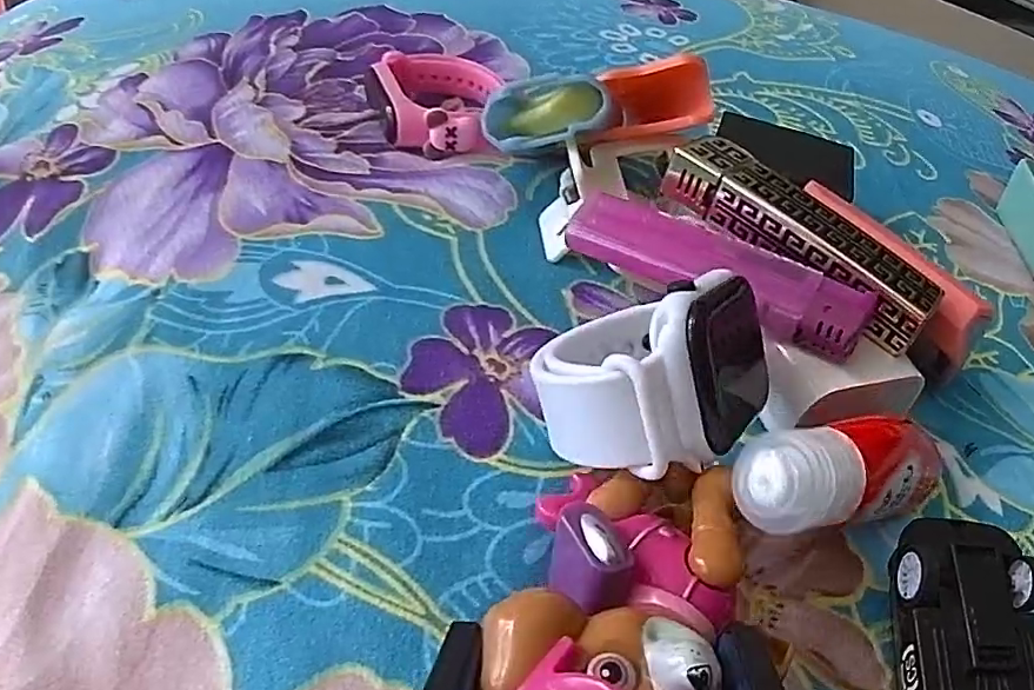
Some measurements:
Hit the flowered cloth located at <114, 437> sideways toward the farthest side edge of the frame. Which way is that, right or left?
(a) left
(b) right
b
If the true camera distance of the pink watch located at <435, 130> were mistakenly recorded as the distance of the white smartwatch located at <651, 384>, would the recorded value for the white smartwatch located at <651, 384> be too high or too low?
(a) too high
(b) too low
a
Would the lens need a shorter focus distance for the pink watch located at <435, 130> than for the white smartwatch located at <651, 384>?
(a) yes
(b) no
b
If the white smartwatch located at <651, 384> slides left in the image, does the sideways gap between it and the pink watch located at <435, 130> get smaller?
(a) no
(b) yes
b
